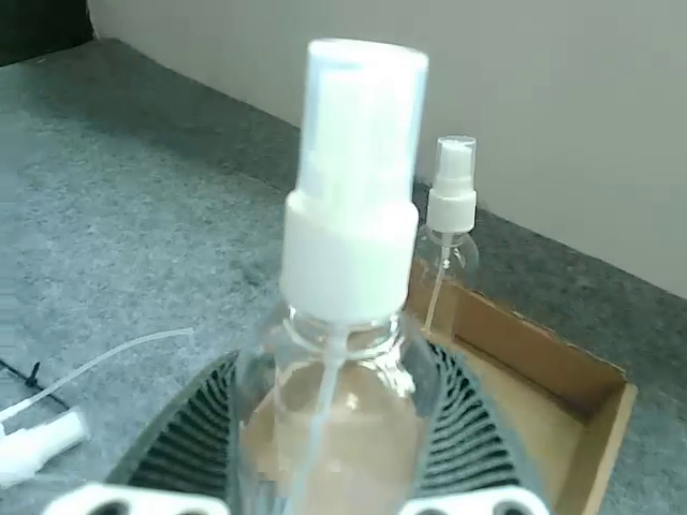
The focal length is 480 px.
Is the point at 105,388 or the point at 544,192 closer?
the point at 105,388

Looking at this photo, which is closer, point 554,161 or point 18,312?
point 18,312

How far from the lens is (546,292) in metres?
0.35

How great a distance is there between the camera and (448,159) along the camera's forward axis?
0.22 metres

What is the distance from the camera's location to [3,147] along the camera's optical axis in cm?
43.6

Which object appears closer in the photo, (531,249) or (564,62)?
(564,62)

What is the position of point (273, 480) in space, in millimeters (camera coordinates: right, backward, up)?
(-16, -93, -43)

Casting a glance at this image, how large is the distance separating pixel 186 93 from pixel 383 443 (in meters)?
0.52

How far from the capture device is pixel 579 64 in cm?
31.7

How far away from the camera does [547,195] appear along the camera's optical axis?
379 millimetres

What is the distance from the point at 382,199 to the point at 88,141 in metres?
0.46

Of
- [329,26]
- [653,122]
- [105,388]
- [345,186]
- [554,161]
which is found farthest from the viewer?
[329,26]

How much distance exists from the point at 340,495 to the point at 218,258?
287mm

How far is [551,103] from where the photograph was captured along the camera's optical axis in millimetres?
341

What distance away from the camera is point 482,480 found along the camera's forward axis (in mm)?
81

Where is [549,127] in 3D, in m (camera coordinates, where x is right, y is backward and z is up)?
(0.139, -0.350, 0.094)

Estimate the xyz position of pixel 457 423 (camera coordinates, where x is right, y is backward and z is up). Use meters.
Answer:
(0.020, -0.093, -0.032)

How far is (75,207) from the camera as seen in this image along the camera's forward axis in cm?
38.6

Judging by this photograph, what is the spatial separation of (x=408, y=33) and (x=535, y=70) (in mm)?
101

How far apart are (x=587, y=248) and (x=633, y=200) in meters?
0.05

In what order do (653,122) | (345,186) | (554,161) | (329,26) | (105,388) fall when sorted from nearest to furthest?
(345,186) < (105,388) < (653,122) < (554,161) < (329,26)

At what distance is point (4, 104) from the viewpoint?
1.597 feet

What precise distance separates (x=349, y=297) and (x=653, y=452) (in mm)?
274
